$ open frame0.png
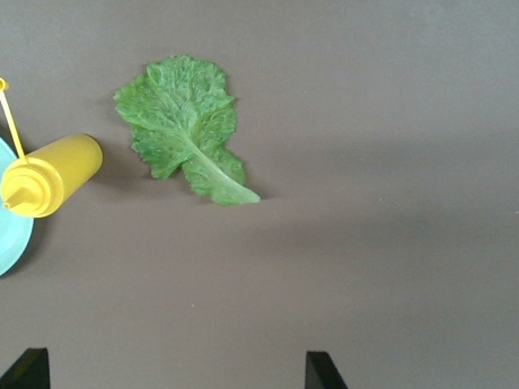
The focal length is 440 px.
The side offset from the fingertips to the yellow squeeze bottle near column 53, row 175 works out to 4.2 inches to the left.
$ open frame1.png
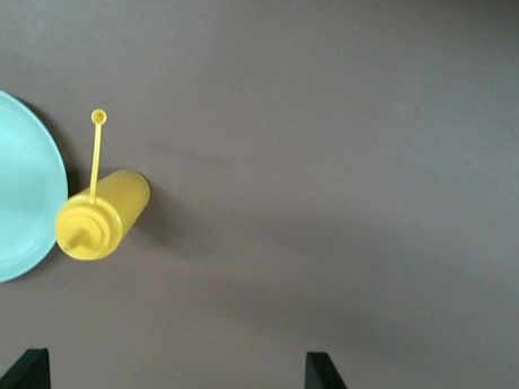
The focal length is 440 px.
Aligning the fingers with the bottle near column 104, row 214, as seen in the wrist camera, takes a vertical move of 1.4 inches up.
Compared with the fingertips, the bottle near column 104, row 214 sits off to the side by 2.4 inches to the left.
